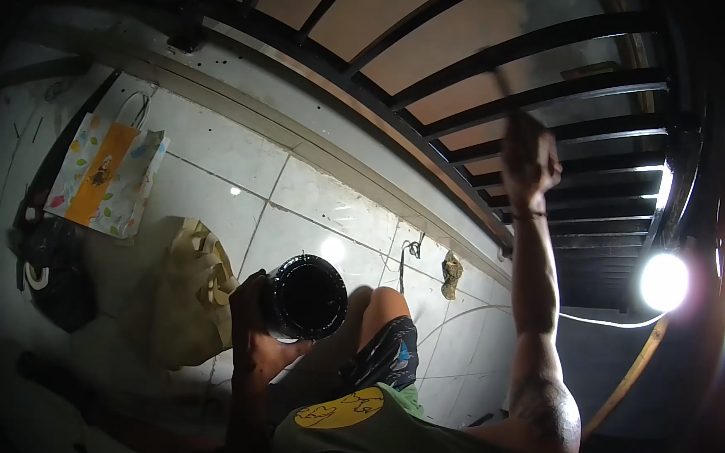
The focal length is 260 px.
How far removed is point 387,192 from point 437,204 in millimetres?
154

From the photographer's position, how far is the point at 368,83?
1.370ft

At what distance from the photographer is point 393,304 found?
62.5 centimetres

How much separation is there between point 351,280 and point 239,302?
459 millimetres

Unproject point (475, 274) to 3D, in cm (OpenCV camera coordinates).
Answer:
(53.2, 22.2, 110.0)

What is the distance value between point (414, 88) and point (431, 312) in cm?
78.2

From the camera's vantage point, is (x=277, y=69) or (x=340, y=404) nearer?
(x=340, y=404)

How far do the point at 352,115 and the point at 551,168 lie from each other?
0.454 meters

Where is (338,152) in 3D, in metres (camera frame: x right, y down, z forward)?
(-0.052, -0.167, 0.555)

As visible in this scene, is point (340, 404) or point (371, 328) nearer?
point (340, 404)

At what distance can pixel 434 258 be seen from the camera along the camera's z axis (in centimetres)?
91.7

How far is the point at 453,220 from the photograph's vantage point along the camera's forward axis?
765 mm

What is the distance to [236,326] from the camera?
0.259 metres

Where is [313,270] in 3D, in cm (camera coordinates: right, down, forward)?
(-5.7, 5.1, 29.1)

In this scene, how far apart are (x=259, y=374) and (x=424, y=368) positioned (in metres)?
0.849

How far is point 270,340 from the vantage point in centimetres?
25.7

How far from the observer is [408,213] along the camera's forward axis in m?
0.780

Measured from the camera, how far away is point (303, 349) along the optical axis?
284 millimetres

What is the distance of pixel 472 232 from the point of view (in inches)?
33.58

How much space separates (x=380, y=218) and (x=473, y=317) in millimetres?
731

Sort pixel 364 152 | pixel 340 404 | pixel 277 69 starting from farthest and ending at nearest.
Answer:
pixel 364 152
pixel 277 69
pixel 340 404

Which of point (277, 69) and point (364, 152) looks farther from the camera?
point (364, 152)

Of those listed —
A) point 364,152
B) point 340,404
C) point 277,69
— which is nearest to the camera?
point 340,404
